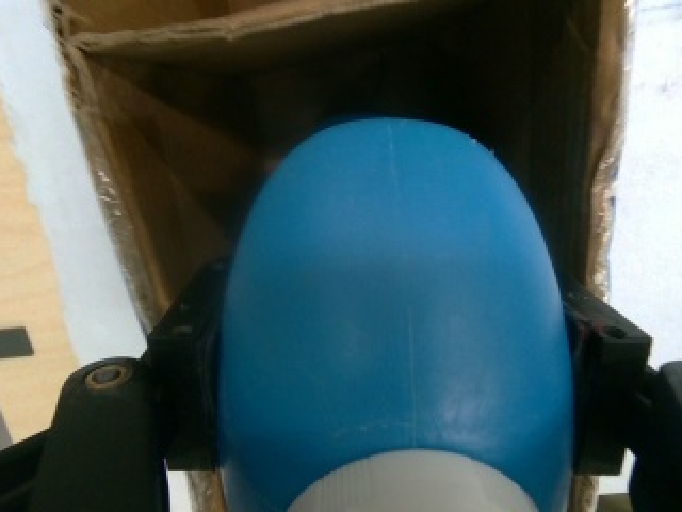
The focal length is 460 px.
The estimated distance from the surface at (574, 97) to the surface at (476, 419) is 69mm.
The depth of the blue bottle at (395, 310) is 69mm.
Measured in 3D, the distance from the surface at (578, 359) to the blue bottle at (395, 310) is 34mm.
